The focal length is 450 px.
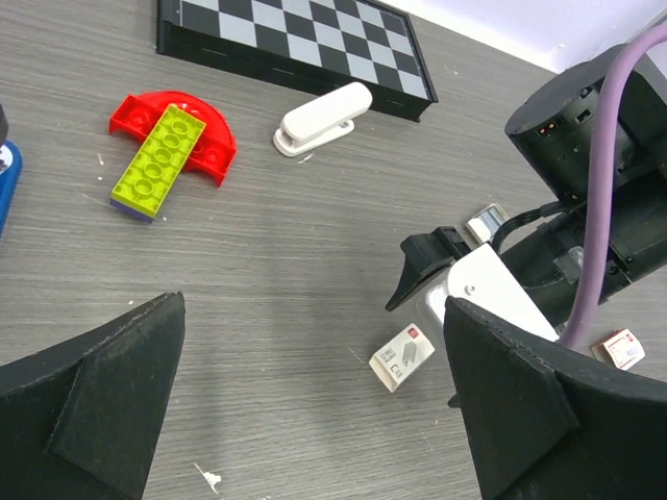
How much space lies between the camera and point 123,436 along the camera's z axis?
10.2 centimetres

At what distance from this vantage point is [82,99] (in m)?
0.355

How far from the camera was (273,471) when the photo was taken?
298mm

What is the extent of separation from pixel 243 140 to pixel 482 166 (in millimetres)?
324

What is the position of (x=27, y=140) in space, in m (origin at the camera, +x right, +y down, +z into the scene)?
(-0.222, -0.080, 0.318)

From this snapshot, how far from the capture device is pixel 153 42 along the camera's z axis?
417 mm

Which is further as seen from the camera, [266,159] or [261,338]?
[266,159]

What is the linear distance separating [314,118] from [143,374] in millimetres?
339

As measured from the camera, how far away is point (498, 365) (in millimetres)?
105

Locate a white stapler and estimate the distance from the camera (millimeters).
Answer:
(322, 118), 419 millimeters

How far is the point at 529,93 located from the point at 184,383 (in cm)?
72.4

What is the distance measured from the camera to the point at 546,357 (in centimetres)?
9.2

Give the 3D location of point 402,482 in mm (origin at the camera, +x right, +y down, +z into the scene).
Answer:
(52, 176, 339)

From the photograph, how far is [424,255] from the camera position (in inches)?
10.85

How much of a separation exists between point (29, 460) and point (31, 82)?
368mm

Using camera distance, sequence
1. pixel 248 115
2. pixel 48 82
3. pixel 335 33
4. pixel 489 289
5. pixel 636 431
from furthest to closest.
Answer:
pixel 335 33
pixel 248 115
pixel 48 82
pixel 489 289
pixel 636 431

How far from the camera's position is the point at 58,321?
0.277 meters

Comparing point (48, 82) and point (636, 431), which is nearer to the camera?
point (636, 431)
